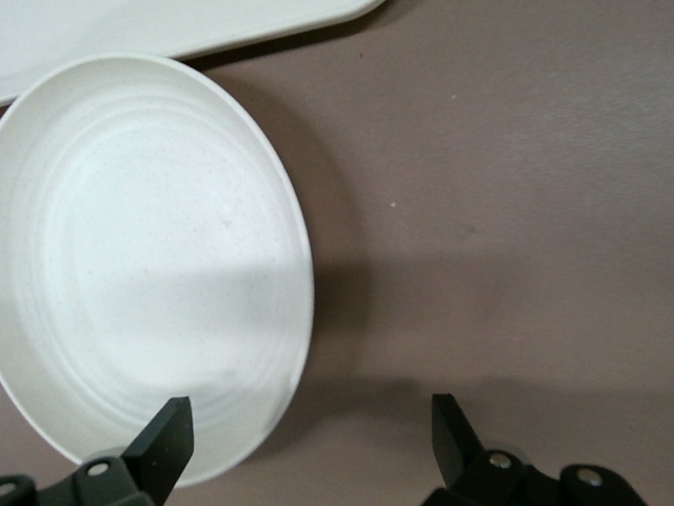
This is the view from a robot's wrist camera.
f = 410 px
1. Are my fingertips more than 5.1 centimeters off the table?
No.
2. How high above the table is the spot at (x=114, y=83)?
Approx. 2.0 centimeters.
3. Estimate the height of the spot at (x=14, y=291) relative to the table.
Approx. 1.7 centimeters.
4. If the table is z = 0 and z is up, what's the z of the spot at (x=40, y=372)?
Approx. 1.8 centimeters.
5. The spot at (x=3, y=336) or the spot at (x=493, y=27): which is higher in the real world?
The spot at (x=3, y=336).
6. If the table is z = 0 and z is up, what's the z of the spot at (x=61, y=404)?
Approx. 1.8 centimeters.
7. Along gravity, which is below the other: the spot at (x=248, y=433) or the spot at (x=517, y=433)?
The spot at (x=517, y=433).
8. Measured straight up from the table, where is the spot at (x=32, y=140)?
Approx. 2.2 centimeters.
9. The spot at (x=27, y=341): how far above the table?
Approx. 1.8 centimeters.
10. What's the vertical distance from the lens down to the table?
Approx. 16.7 centimeters.
